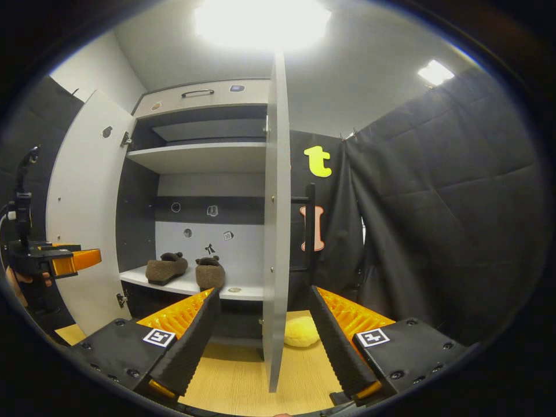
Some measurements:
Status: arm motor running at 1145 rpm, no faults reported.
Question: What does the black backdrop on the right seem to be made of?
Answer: Fabric

Question: Which would the camera see as farther away: pixel column 299, row 141 or pixel column 346, row 337? Format: JSON
Answer: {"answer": "pixel column 299, row 141"}

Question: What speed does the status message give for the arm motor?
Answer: 1145 rpm

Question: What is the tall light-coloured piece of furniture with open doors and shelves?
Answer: A cabinet

Question: Could you figure out which of pixel column 343, row 94 and pixel column 222, row 125 is farther away? Format: JSON
Answer: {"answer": "pixel column 343, row 94"}

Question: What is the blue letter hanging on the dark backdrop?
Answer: The letter is yellow, a lowercase t.

Question: Which lies at a shorter distance from the camera: pixel column 247, row 185 or the shoes located at column 168, row 268? Format: JSON
Answer: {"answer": "shoes located at column 168, row 268"}

